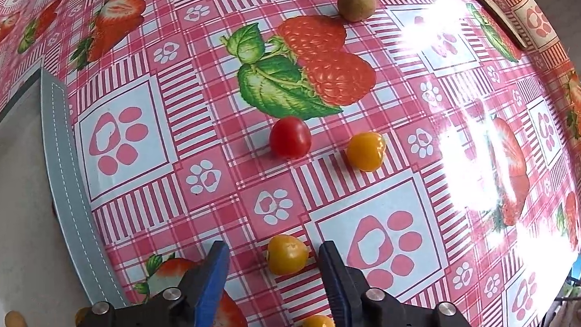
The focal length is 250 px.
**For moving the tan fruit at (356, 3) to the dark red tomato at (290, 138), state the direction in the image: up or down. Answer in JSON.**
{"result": "down"}

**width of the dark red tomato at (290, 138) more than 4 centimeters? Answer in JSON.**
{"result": false}

